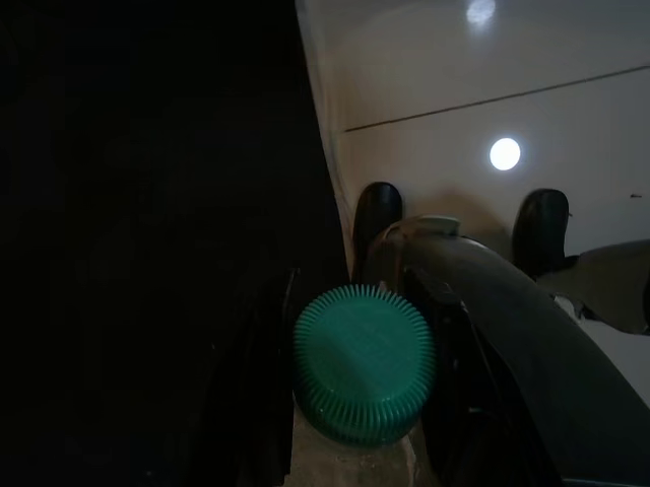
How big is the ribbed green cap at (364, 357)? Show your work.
Physical size ≈ 3.0 cm
Endpoints: (364, 286), (364, 446)
Size in the image = 446 − 286 = 160 px
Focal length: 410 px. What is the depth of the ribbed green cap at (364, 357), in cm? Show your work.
Depth = focal length × physical size ÷ size in the image = 410 × 3.0 ÷ 160 = 7.7 cm
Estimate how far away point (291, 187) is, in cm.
55.4
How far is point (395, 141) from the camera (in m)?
0.55
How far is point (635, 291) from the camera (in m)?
0.31
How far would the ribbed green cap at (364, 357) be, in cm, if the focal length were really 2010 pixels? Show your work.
Depth = focal length × physical size ÷ size in the image = 2010 × 3.0 ÷ 160 = 37.7 cm
